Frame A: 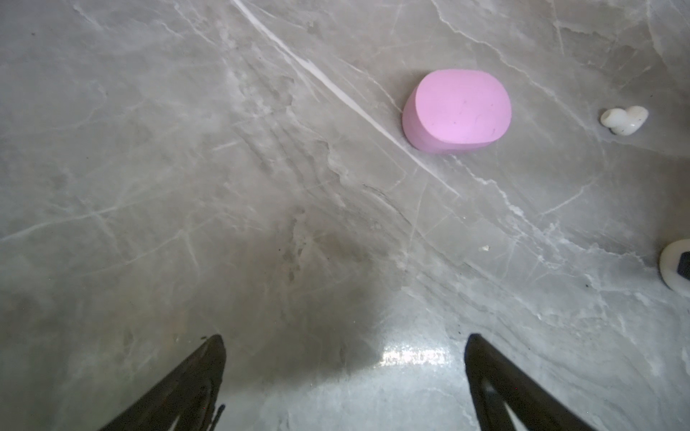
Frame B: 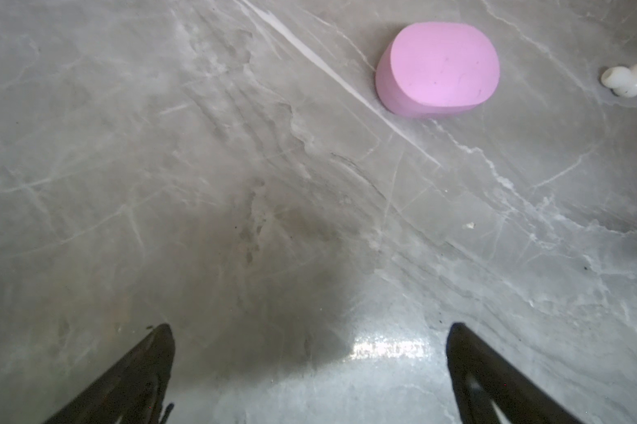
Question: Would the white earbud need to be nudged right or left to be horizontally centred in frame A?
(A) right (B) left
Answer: (B) left

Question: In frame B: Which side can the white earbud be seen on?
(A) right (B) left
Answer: (A) right

